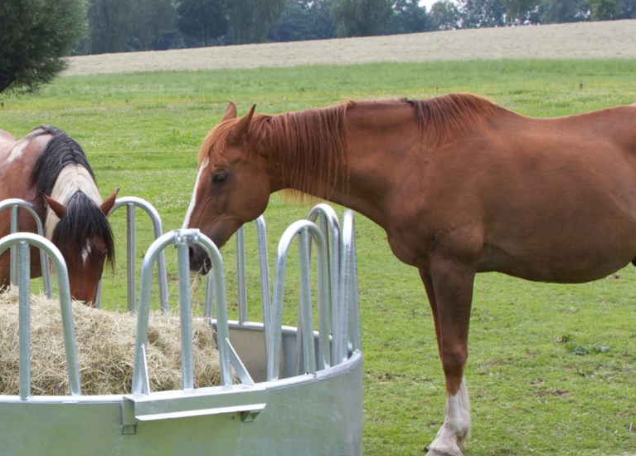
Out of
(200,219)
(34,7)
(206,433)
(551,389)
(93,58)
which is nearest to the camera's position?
(206,433)

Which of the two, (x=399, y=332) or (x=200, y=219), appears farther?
(x=399, y=332)

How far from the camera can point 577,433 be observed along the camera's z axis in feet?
17.9

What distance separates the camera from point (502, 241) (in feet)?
16.3

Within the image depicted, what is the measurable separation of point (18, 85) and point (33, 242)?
34.3 meters

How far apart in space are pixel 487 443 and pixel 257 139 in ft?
6.84

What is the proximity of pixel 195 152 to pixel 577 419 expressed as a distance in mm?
13548

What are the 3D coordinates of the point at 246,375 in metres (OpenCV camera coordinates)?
(-0.31, 0.65, 4.18)

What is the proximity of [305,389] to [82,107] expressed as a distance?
24789 millimetres

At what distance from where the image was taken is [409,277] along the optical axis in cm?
1006

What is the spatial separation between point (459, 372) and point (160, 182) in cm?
1096

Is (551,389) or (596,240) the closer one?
(596,240)

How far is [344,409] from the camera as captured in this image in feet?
14.6

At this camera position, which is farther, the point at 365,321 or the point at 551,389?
the point at 365,321

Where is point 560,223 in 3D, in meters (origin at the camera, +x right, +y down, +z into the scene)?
(1.24, -0.02, 4.99)

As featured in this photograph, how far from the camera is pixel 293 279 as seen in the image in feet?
33.1

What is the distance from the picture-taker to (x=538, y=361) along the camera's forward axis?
694cm

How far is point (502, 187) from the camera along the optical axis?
4.94 m

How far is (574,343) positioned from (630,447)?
7.14ft

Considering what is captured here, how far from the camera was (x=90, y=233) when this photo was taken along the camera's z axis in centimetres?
512

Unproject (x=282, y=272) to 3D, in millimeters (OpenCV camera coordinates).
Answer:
(-152, 187, 4079)

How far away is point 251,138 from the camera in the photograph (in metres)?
4.80

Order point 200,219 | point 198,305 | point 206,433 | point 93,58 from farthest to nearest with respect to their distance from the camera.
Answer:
point 93,58 > point 198,305 > point 200,219 > point 206,433
